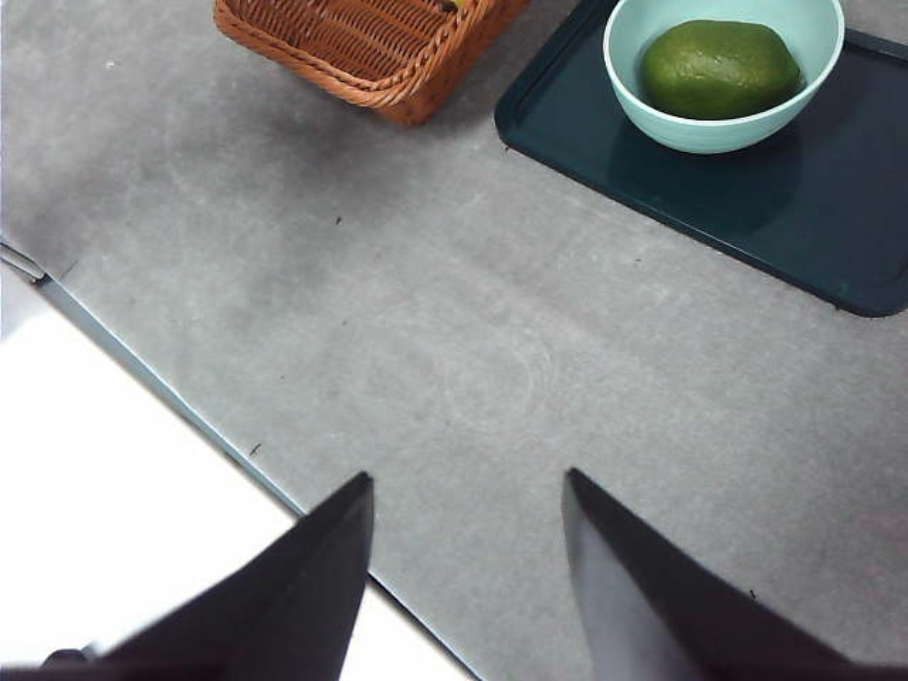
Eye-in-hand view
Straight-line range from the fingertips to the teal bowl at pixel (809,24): 13.6 inches.
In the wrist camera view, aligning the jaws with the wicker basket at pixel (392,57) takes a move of 2.1 inches to the left and 3.7 inches up.
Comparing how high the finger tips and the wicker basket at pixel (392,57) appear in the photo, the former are lower.
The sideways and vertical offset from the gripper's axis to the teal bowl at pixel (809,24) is 7.2 inches to the right and 4.1 inches up.
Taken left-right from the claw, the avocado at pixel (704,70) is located 5.0 inches to the right.
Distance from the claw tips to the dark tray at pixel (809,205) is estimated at 12.3 inches.
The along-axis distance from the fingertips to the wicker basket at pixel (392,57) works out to 15.8 inches.
